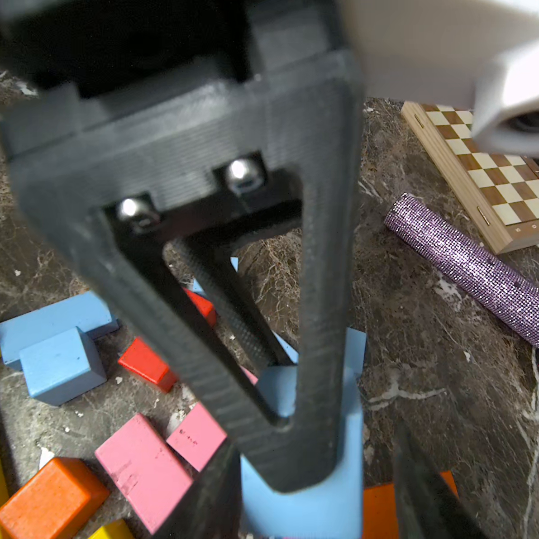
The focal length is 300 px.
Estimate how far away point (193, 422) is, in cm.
19.0
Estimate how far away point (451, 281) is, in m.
0.313
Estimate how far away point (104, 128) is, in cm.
5.0
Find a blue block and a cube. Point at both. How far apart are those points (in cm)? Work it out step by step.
Blue block: at (62, 366), depth ≈ 17.7 cm
Cube: at (53, 506), depth ≈ 14.8 cm
Difference across the image ≈ 5.9 cm
Depth difference = 17.7 - 14.8 = 2.9 cm
Total distance = sqrt(difference across the image^2 + depth difference^2) = sqrt(5.9^2 + 2.9^2) = 6.6 cm
